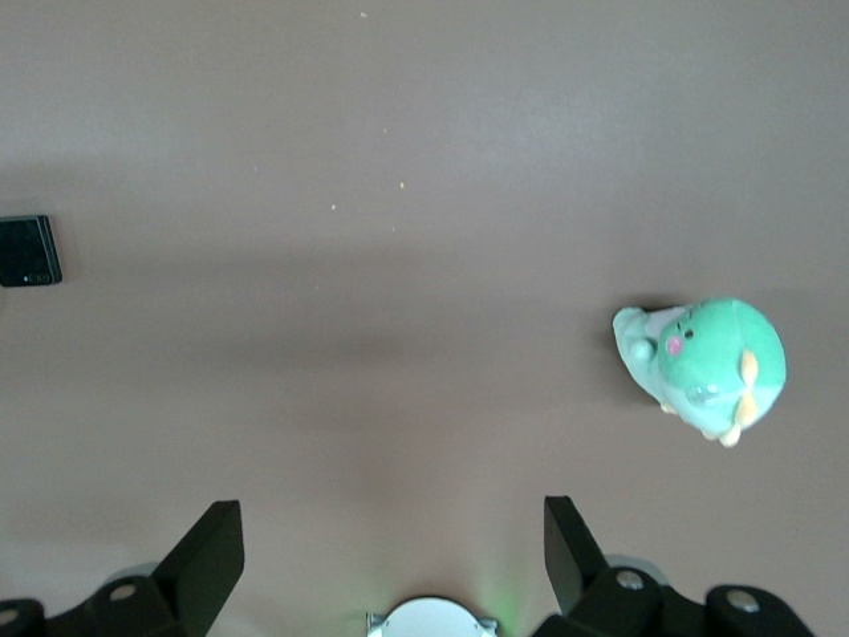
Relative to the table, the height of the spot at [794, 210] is 0.0 cm.
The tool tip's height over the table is 45.4 cm.
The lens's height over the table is 59.6 cm.
